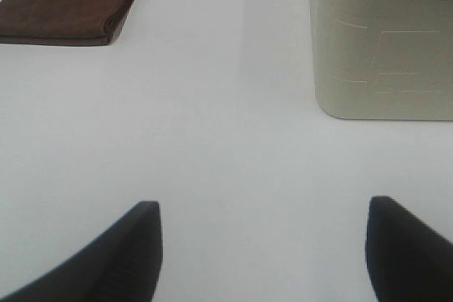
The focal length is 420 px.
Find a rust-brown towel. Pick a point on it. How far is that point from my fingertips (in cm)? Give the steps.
Where the fingertips would meet: pixel (261, 229), depth ≈ 12.0 cm
Rust-brown towel: pixel (57, 4), depth ≈ 55.1 cm
Forward = object depth - fingertip depth = 55.1 - 12.0 = 43.1 cm
Right of the fingertips ≈ -26.6 cm
Down from the fingertips ≈ -18.2 cm
Total distance = √(forward² + right² + down²) = √(43.1² + (-26.6)² + (-18.2)²) = 53.8 cm
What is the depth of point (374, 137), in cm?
42.4
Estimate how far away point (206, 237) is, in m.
0.364
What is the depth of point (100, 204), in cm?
38.5
